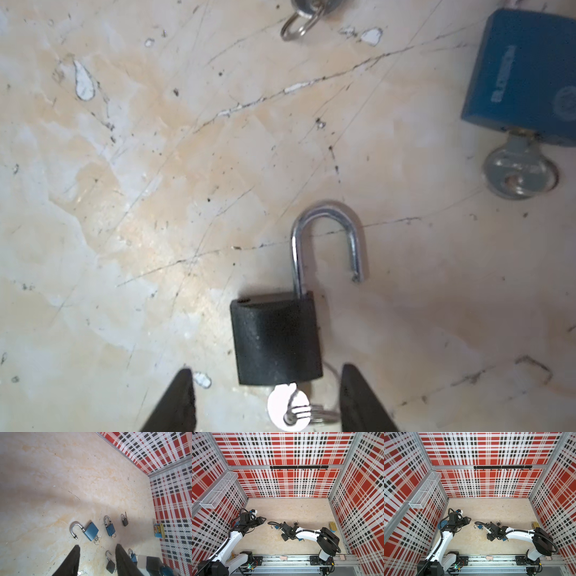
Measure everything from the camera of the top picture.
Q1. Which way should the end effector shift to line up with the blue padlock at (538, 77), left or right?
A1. right

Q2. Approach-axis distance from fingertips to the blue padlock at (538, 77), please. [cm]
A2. 5.4 centimetres

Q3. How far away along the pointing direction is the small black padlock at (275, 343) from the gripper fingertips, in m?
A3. 0.030 metres

